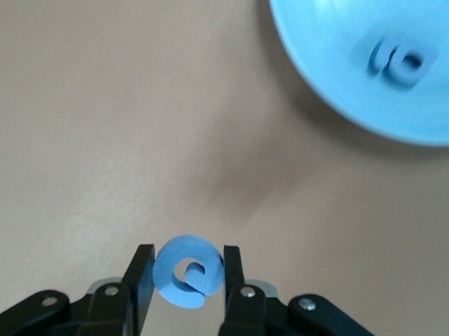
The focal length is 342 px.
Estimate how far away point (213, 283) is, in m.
0.150
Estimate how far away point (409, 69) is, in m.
0.201
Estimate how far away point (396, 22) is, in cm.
20.3
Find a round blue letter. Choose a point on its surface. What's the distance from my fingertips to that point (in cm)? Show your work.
Where the fingertips would meet: pixel (187, 274), depth: about 16.4 cm
Round blue letter: pixel (187, 272), depth: about 15.0 cm
Ahead = object depth - fingertip depth = 15.0 - 16.4 = -1.4 cm
Right of the fingertips: about 0.1 cm
Down from the fingertips: about -0.6 cm
Distance = sqrt(ahead^2 + right^2 + down^2) = sqrt((-1.4)^2 + 0.1^2 + (-0.6)^2) = 1.5 cm
